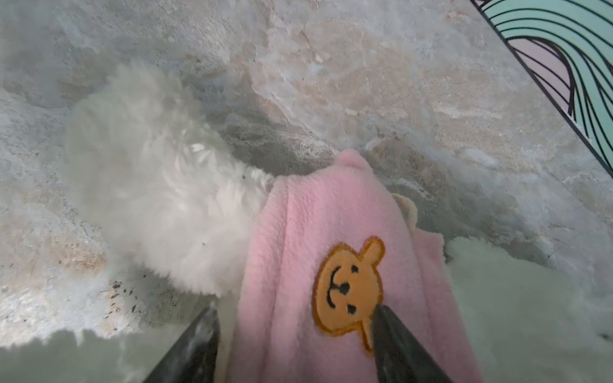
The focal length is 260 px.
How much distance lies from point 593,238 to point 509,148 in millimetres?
108

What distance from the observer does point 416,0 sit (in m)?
0.276

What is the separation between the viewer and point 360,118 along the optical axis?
0.736 ft

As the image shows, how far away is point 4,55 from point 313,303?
25.2 cm

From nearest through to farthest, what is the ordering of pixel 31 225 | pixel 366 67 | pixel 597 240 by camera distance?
pixel 31 225, pixel 366 67, pixel 597 240

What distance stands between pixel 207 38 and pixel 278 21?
6.5 cm

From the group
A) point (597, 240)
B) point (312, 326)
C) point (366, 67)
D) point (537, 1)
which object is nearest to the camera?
point (312, 326)

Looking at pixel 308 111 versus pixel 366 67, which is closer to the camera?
pixel 308 111

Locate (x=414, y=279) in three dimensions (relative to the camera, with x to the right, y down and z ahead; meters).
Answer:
(0.044, 0.033, 0.112)

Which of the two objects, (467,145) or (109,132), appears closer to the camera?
(109,132)

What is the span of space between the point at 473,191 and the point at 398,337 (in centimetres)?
20.1

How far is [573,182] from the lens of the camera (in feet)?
0.889

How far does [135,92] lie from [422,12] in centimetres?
29.6

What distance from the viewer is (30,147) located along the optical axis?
0.513 feet

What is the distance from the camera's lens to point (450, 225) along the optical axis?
0.223m

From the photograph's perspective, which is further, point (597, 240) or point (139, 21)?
point (597, 240)

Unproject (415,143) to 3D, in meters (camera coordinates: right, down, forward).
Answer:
(0.096, -0.041, 0.233)

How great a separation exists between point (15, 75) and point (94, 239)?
12.1cm

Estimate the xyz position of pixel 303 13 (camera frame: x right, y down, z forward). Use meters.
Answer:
(-0.003, -0.156, 0.234)

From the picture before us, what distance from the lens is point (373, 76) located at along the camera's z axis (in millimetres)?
238

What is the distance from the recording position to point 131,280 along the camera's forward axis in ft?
0.515

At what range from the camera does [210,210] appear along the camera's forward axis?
107 mm

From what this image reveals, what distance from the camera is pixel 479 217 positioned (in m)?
0.232
